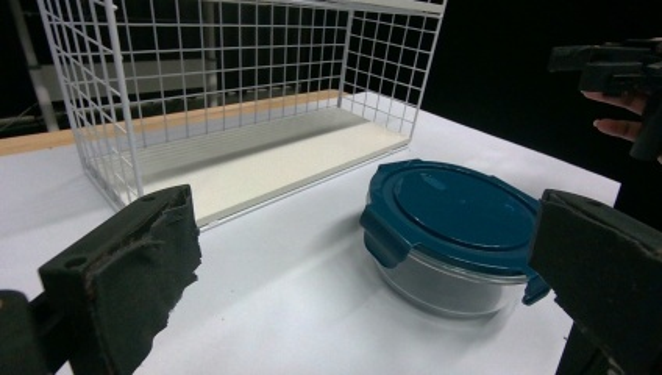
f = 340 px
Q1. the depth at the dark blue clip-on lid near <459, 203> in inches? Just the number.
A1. 10.3

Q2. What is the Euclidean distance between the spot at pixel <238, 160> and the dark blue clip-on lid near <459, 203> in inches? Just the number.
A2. 9.7

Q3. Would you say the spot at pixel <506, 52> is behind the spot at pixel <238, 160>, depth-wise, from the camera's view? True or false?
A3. true

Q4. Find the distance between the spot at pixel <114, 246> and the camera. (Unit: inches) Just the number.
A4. 2.3

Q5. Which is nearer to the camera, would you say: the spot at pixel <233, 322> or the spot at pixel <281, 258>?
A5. spot at pixel <233, 322>

